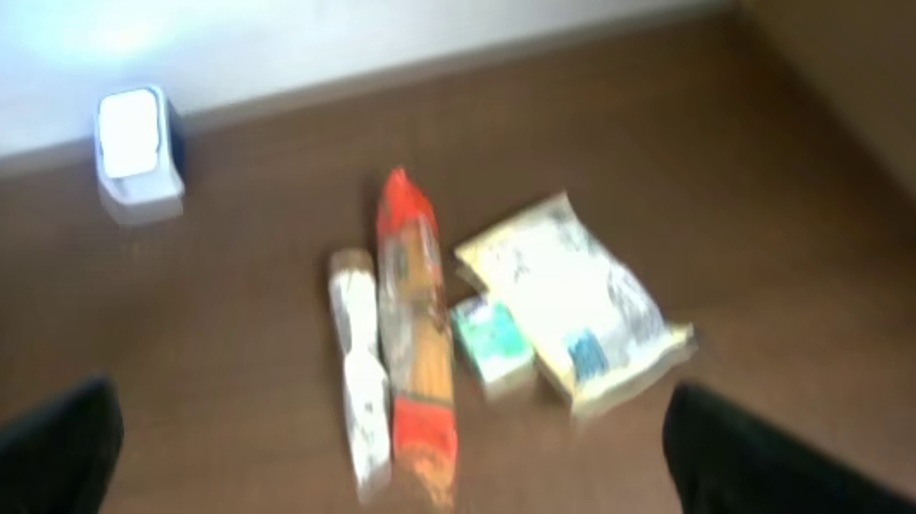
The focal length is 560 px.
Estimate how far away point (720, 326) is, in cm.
53.0
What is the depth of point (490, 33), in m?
0.766
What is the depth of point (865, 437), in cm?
46.5
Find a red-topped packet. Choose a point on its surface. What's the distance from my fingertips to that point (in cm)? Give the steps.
Where the fingertips would meet: at (388, 407), depth ≈ 9.5 cm
Red-topped packet: at (416, 335), depth ≈ 50.1 cm
Ahead = object depth − fingertip depth = 50.1 − 9.5 = 40.6 cm
Right of the fingertips ≈ 2.4 cm
Down from the fingertips ≈ 8.5 cm
Straight-line distance = √(ahead² + right² + down²) = √(40.6² + 2.4² + 8.5²) = 41.5 cm
